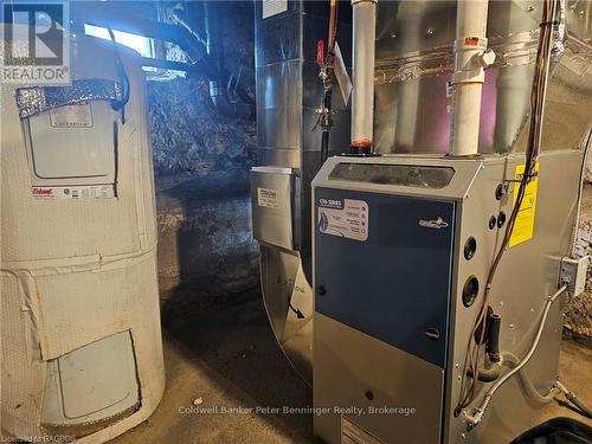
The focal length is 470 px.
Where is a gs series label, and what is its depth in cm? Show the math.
Position in the image: (343, 218)
Edges: (319, 211), (367, 225)
Apparent size = sqrt((367 - 319)**2 + (225 - 211)**2) = 50 px
True size ~ 14.1 cm
Distance from the camera = focal length * true size / apparent size = 470 * 14.1 / 50 = 132.5 cm
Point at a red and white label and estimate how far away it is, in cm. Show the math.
Position in the image: (74, 192)
Edges: (31, 193), (114, 191)
Apparent size = sqrt((114 - 31)**2 + (193 - 191)**2) = 83 px
True size ~ 25.5 cm
Distance from the camera = focal length * true size / apparent size = 470 * 25.5 / 83 = 144.4 cm
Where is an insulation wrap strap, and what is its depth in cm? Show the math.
Position in the image: (65, 95)
Edges: (17, 103), (121, 87)
Apparent size = sqrt((121 - 17)**2 + (103 - 87)**2) = 105 px
True size ~ 31.0 cm
Distance from the camera = focal length * true size / apparent size = 470 * 31.0 / 105 = 138.8 cm
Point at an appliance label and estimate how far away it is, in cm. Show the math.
Position in the image: (525, 208)
Edges: (521, 243), (536, 163)
Apparent size = sqrt((536 - 521)**2 + (243 - 163)**2) = 81 px
True size ~ 22.0 cm
Distance from the camera = focal length * true size / apparent size = 470 * 22.0 / 81 = 127.7 cm
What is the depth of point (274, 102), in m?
1.755
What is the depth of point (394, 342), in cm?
124.4
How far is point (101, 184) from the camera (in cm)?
147.4
